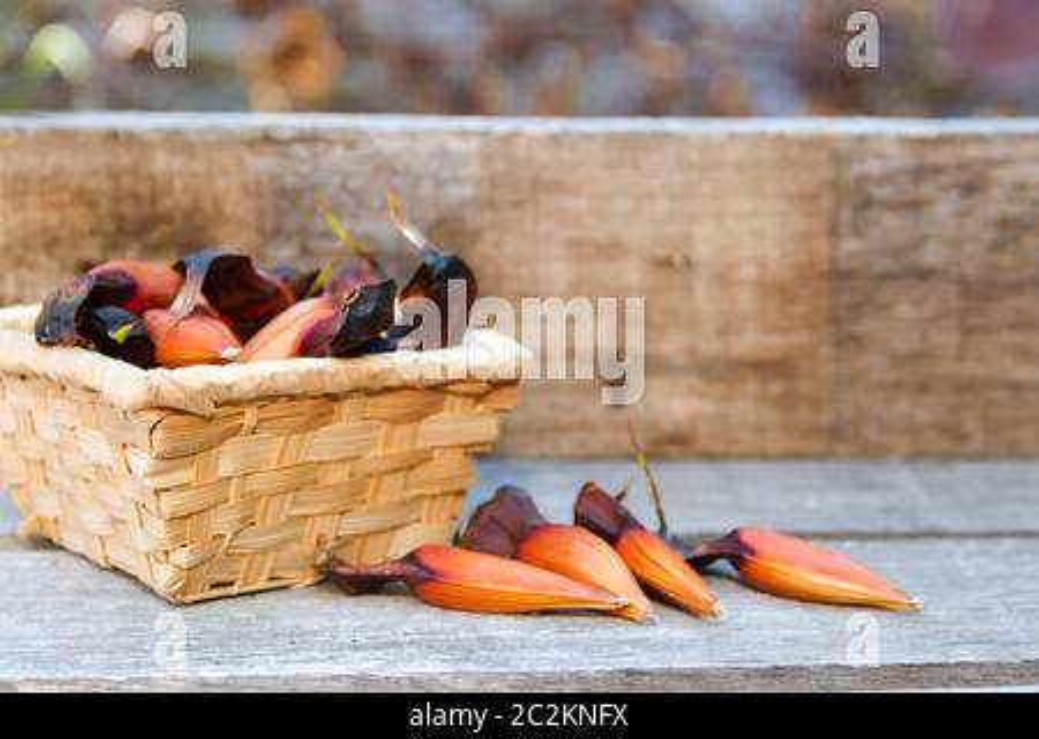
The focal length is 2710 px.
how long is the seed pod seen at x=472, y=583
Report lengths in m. 0.06
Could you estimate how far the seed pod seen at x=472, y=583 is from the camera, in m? 0.54
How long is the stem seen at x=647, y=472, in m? 0.03
